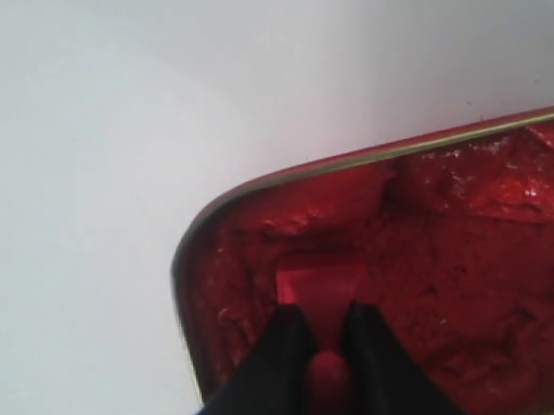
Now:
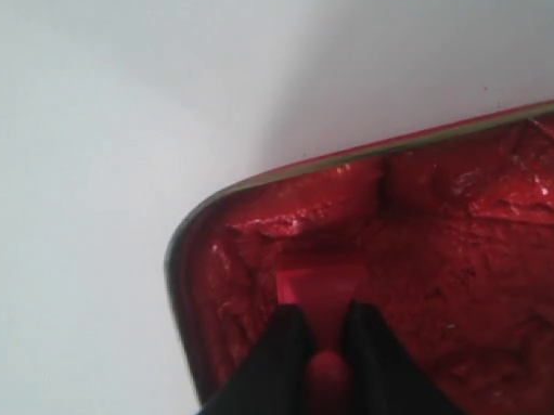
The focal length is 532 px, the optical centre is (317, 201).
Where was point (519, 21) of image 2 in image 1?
[506, 46]
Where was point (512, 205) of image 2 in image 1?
[503, 205]
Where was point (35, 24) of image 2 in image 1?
[67, 42]
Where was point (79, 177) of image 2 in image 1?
[104, 182]
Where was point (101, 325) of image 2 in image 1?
[120, 320]
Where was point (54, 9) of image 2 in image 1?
[86, 29]
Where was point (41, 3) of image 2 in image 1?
[74, 24]
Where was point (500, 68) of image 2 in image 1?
[488, 87]
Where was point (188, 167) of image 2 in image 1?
[205, 173]
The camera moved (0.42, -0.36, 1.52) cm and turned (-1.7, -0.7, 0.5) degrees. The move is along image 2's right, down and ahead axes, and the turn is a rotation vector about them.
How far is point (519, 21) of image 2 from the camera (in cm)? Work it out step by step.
Same point in image 1: (506, 46)
Lens distortion: small
Without the rotation = (506, 46) rotated by (1.7, 0.7, -0.5) degrees = (514, 26)
Parallax in x = 514 - 519 = -5 px, too small to triangulate
Depth by eye ≈ 13.2 cm
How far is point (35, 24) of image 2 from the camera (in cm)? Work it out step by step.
Same point in image 1: (67, 42)
Lens distortion: small
Without the rotation = (67, 42) rotated by (1.7, 0.7, -0.5) degrees = (71, 28)
Parallax in x = 71 - 35 = 36 px
Pixels from centre = 71 - 317 = -246 px
Depth = (focal length × move right - pixels from centre × move ahead) / parallax = (532 × 0.42 - (-246) × 1.52) / 36 = (223.44 - (-373.92)) / 36 = 597.36 / 36 = 16.6 cm
